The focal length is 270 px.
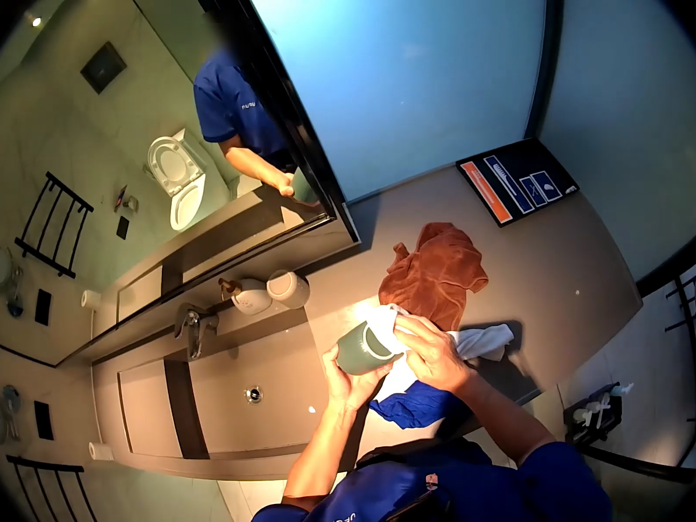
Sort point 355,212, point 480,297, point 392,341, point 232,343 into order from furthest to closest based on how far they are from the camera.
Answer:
point 232,343, point 355,212, point 480,297, point 392,341

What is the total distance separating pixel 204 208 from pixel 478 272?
1766 mm

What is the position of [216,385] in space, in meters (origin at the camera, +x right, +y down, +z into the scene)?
(-0.444, 0.422, 0.756)

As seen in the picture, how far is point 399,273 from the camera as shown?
23.68 inches

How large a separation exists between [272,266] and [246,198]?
35.7 cm

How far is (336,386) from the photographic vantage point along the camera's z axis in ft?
1.35

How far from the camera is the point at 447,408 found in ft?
1.57

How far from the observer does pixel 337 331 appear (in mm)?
592

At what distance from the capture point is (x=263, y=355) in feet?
2.52

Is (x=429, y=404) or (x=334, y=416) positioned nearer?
(x=334, y=416)

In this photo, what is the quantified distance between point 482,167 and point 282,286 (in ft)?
2.11

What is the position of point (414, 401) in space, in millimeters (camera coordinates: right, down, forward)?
(138, 292, 493)

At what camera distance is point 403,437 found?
0.48 metres

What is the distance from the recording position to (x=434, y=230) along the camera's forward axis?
0.65 meters

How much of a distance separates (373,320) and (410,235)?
326 millimetres

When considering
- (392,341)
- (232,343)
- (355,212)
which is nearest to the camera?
(392,341)

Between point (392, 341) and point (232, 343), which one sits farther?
point (232, 343)

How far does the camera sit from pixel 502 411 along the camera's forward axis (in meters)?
0.31

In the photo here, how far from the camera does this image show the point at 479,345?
493 mm

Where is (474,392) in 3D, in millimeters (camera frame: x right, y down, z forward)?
(196, 203, 346)

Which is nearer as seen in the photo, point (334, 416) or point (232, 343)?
point (334, 416)

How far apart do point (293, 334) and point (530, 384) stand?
27.42 inches

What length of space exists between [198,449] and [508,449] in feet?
2.89
